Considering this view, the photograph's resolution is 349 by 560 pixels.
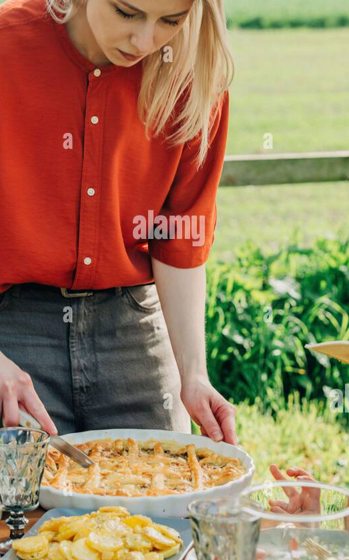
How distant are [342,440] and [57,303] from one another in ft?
7.58

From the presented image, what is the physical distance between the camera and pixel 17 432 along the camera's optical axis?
1606 mm

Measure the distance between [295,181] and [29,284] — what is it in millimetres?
2623

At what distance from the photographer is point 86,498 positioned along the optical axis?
1.63 metres

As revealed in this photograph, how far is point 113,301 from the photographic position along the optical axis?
222 cm

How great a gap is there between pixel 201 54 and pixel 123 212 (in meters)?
0.39

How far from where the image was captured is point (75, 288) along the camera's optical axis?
215 centimetres

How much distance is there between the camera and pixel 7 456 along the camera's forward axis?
5.01ft

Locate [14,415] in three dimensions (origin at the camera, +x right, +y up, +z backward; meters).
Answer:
(-0.28, -0.24, -1.72)

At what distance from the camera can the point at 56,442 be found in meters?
1.76

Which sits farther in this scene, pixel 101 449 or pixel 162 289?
pixel 162 289

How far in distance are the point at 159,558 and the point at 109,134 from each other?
1.02m

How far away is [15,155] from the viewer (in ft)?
6.74

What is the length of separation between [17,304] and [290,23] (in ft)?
53.4

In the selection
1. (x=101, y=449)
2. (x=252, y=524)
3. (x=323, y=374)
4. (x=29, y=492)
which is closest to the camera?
(x=252, y=524)

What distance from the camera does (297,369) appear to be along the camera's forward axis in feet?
14.6

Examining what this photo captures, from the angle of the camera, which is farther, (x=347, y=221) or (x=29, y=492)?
(x=347, y=221)

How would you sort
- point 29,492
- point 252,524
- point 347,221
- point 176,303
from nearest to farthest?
point 252,524 < point 29,492 < point 176,303 < point 347,221

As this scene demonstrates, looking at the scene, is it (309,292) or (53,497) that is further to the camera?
(309,292)

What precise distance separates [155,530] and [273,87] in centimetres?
1391

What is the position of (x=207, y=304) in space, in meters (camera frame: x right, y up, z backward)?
(0.15, -0.11, -4.47)

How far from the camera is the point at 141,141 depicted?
85.7 inches

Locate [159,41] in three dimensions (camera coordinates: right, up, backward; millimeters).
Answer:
(-29, 479, -1961)
